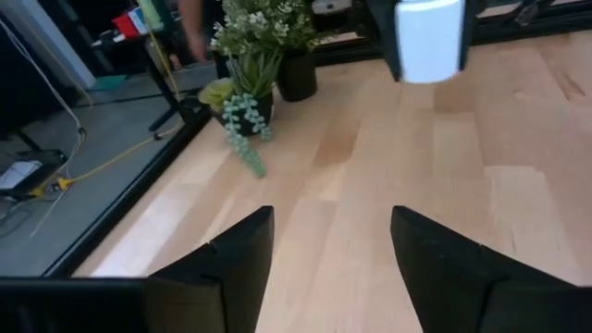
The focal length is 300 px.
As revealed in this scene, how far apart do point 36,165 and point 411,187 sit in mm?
3208

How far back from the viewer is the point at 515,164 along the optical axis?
293mm

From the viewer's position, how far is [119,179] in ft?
7.269

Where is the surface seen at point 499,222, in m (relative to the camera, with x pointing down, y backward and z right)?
(0.045, -0.252, 0.169)

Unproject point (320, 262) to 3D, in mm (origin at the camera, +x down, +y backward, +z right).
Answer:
(83, -268, 19)

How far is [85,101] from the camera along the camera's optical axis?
398.9 centimetres

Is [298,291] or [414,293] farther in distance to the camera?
[298,291]

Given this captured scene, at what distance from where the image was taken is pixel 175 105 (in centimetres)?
298.3

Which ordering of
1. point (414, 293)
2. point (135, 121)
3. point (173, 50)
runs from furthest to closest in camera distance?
1. point (173, 50)
2. point (135, 121)
3. point (414, 293)

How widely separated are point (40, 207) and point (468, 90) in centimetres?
285.7

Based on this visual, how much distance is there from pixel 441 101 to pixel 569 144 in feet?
0.499

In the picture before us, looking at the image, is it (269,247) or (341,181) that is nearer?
(269,247)

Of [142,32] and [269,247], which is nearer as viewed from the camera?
[269,247]

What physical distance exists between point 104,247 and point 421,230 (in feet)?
1.309

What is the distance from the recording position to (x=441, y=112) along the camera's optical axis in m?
0.388

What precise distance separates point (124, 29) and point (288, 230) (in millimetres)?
2399

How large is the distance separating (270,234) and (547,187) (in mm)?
286

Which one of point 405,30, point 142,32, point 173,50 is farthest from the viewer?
point 173,50

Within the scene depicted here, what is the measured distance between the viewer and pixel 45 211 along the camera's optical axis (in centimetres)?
215.6

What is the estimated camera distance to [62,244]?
5.905 ft

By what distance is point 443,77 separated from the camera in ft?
0.691

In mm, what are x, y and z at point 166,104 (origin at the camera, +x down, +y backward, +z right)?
(-681, -3137, -1388)

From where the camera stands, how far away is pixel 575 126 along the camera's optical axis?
30.9cm
